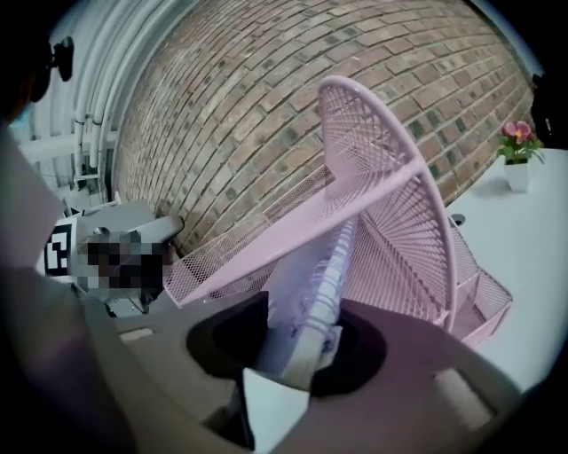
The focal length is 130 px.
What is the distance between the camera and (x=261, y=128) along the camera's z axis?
323 millimetres

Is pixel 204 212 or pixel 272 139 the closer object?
pixel 272 139

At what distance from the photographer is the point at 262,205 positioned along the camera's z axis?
401 millimetres

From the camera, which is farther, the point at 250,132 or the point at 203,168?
the point at 203,168

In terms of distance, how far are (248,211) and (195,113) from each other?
1.426ft

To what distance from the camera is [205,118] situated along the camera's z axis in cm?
35.3

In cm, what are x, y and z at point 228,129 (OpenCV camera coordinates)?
(-17.1, -30.1, 34.9)

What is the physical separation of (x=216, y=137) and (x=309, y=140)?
0.982 ft

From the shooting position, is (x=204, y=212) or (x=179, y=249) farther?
(x=179, y=249)

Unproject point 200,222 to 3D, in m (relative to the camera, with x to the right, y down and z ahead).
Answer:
(-0.349, -0.017, 0.510)

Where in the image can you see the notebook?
(310, 288)

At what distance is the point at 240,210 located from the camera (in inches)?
16.97

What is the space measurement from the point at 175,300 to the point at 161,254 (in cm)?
6.3

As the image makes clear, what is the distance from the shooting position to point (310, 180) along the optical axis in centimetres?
33.5

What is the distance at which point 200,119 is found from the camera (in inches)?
14.13

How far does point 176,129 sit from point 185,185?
0.842ft

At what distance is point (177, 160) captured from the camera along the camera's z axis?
17.58 inches

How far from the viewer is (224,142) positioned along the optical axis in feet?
1.200
